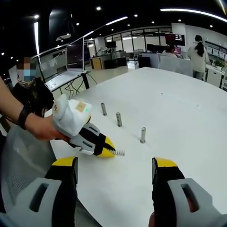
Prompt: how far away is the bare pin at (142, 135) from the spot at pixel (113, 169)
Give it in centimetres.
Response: 12.4

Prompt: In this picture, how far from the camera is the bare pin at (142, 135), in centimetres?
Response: 27.2

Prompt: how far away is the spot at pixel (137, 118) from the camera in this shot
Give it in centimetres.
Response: 38.5

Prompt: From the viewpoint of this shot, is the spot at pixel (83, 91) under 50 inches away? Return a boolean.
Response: True

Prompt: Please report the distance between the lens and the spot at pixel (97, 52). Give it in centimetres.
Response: 474.2

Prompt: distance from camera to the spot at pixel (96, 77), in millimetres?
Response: 3733

